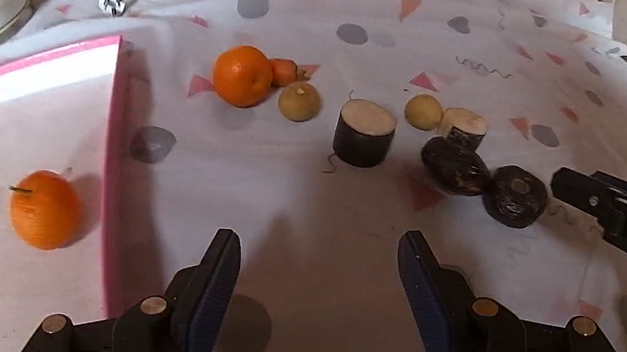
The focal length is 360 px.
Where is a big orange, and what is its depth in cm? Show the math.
Position in the image: (241, 78)
Edges: (243, 46), (243, 107)
Size in pixels = 107 − 46 = 61 px
Real size ≈ 4.0 cm
Distance = focal length × real size ÷ size in pixels = 360 × 4.0 ÷ 61 = 23.6 cm
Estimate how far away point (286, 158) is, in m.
0.21
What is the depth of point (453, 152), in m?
0.19
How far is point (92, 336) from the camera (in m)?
0.06
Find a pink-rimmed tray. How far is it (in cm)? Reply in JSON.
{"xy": [53, 109], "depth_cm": 20.7}
